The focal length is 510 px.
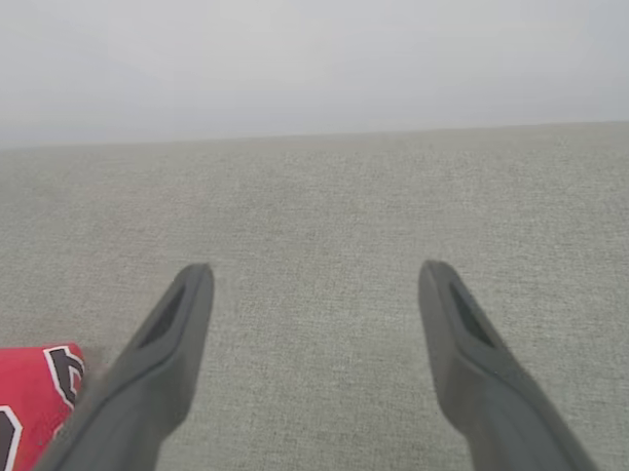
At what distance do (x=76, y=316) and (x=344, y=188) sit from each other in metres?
0.193

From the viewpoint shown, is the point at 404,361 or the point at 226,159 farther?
the point at 226,159

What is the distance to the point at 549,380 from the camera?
241 millimetres

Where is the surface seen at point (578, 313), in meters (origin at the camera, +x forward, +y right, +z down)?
(0.261, 0.133, 0.039)

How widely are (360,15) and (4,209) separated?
38.1 cm

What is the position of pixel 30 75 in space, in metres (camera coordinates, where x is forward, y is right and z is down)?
(0.609, -0.357, -0.201)

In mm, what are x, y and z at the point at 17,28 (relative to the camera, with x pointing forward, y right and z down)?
(560, -347, -242)

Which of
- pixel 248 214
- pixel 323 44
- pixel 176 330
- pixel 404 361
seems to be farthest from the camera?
pixel 323 44

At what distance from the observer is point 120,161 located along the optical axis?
1.437ft

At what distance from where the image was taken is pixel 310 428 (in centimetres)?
24.6

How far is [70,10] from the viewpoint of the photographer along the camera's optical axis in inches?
21.11

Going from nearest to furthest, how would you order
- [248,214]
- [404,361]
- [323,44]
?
[404,361] < [248,214] < [323,44]

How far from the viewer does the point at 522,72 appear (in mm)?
528

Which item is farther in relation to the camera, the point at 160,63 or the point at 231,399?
the point at 160,63

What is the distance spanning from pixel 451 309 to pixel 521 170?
0.909 ft

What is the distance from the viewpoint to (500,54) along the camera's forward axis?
1.698 feet

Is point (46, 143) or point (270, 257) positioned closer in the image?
point (270, 257)

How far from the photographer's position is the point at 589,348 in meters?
0.248

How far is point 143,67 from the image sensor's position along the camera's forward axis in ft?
1.905

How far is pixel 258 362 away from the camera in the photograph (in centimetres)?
27.2

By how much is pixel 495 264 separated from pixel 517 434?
0.229 m

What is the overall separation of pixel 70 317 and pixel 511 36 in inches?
18.68

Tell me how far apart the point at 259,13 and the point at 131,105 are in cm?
21.7
